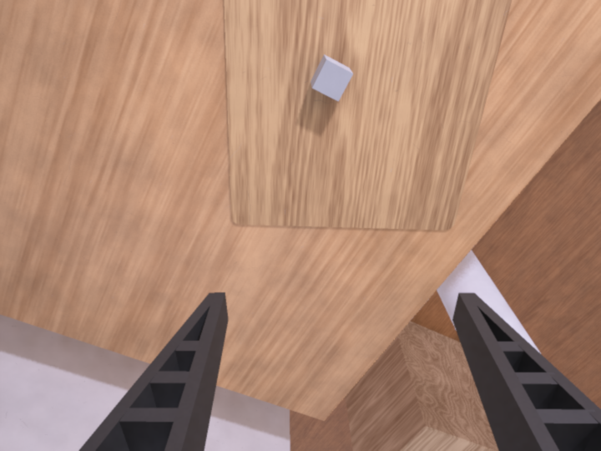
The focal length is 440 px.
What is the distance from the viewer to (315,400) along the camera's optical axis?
1.883ft

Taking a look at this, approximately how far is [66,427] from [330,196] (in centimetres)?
43.5

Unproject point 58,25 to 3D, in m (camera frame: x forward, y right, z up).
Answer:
(0.346, -0.189, 0.156)

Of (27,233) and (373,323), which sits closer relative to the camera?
(27,233)

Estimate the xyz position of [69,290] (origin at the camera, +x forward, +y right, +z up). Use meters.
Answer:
(0.474, -0.247, -0.069)

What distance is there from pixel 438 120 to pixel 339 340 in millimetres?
274

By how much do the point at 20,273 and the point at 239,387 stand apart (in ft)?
0.925

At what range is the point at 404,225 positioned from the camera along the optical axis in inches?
17.48

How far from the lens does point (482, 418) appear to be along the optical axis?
4.319 ft

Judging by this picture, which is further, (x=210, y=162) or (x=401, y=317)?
(x=401, y=317)

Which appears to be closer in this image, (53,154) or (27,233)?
(53,154)

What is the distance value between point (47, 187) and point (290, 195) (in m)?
0.228

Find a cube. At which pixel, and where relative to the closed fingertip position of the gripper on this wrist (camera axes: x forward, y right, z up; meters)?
(331, 78), offset (0.221, 0.013, 0.138)

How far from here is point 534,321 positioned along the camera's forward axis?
1.596 m

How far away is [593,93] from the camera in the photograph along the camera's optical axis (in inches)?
15.20

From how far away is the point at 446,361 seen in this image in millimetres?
1473

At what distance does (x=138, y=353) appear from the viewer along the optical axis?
523mm

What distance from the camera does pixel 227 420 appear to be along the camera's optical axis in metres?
0.664
